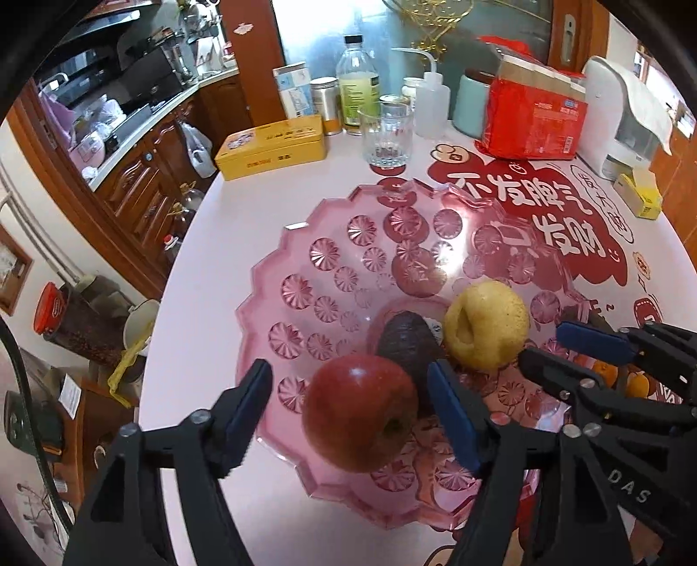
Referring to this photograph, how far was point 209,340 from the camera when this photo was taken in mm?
250

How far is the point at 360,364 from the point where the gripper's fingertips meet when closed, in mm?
8

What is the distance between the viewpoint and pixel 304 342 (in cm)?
20.5

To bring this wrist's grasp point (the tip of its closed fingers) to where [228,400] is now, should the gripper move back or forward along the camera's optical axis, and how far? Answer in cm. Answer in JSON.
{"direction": "back", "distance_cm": 5.2}

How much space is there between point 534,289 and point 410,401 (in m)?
0.163

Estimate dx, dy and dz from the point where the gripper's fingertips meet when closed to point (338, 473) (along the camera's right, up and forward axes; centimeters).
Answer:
(-0.5, -7.0, 0.3)

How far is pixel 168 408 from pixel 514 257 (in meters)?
0.372

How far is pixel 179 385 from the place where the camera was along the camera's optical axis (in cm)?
22.7

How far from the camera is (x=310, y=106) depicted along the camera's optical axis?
0.417 metres

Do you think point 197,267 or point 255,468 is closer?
point 255,468

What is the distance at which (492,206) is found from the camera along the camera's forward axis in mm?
217

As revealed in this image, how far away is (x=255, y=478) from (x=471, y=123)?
2.015 ft

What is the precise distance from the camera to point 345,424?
0.112 metres

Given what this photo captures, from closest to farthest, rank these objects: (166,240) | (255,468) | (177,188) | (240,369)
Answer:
(240,369), (255,468), (166,240), (177,188)

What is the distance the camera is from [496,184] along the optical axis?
13.32 inches

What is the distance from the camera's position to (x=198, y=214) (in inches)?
14.24

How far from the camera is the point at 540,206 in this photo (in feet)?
1.021

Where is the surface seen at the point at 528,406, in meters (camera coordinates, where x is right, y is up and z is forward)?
(0.136, -0.083, 0.154)

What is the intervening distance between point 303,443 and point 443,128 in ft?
1.696

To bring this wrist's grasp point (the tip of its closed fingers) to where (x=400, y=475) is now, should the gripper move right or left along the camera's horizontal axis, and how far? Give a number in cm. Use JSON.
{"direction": "right", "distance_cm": 3.4}

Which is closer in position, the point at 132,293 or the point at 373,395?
the point at 373,395

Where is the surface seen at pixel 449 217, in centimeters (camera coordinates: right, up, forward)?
(10.0, 7.6, 23.9)

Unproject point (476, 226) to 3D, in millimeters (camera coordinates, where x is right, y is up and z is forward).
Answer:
(125, 67, 232)

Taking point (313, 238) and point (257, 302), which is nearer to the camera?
point (257, 302)

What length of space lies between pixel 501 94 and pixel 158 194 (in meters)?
1.435

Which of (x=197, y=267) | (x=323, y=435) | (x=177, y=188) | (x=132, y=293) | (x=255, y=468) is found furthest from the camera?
(x=177, y=188)

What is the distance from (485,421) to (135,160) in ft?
4.711
